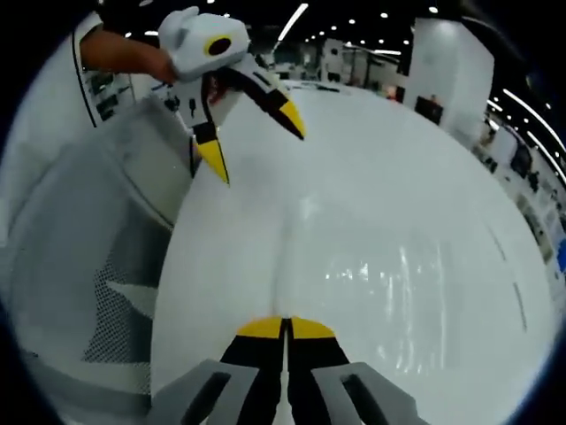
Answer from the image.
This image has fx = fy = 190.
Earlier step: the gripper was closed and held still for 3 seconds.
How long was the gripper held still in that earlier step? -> 3 seconds
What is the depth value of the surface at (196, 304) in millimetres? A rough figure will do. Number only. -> 146
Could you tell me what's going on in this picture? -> A fisheye view over a shiny white table shows a gripper with yellow-tipped fingers at the bottom edge and a person's hand holding a similar gripper at the upper left, in a large, brightly lit indoor space.
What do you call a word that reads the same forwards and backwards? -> It's called a palindrome.
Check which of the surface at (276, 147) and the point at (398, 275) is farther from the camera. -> surface at (276, 147)
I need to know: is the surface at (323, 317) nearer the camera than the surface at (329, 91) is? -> yes
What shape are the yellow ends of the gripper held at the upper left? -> They taper to points, roughly like narrow triangles.
